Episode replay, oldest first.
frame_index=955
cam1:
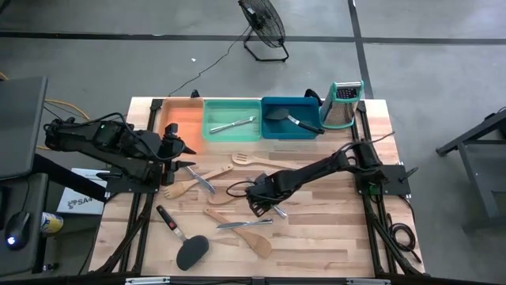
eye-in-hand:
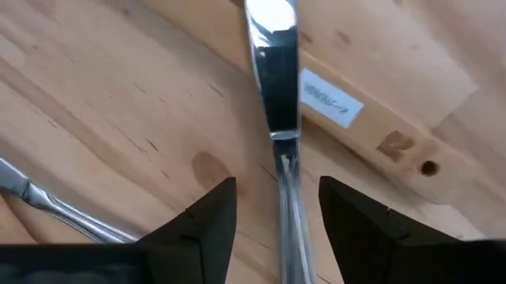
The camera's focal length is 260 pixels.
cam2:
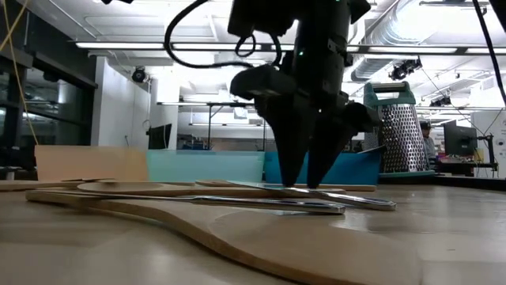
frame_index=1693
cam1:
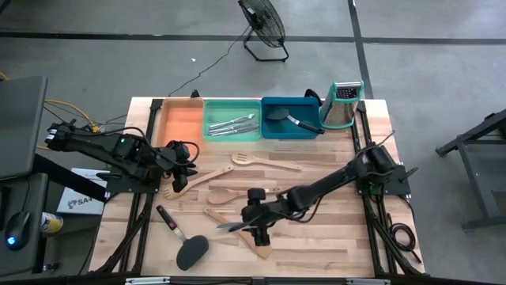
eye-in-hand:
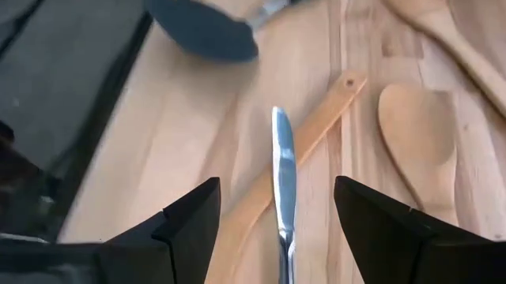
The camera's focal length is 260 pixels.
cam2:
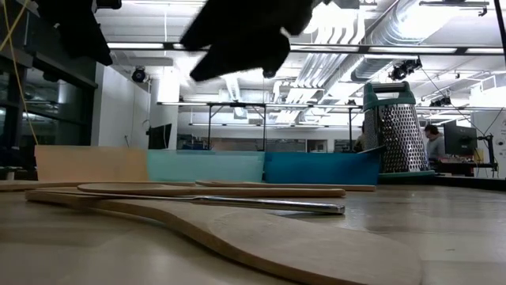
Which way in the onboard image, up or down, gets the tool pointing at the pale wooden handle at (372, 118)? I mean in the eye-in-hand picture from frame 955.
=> Up
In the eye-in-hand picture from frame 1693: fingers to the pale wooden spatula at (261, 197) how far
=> 4.1 inches
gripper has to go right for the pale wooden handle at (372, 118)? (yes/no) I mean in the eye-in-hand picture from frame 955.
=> Yes
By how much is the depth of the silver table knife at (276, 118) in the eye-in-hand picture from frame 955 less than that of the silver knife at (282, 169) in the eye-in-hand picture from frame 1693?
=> 4.1 inches
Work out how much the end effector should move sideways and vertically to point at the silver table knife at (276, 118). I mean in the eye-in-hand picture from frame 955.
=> Left: 0.1 inches; up: 1.1 inches
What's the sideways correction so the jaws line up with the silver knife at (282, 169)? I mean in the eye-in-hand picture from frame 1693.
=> Right: 0.4 inches
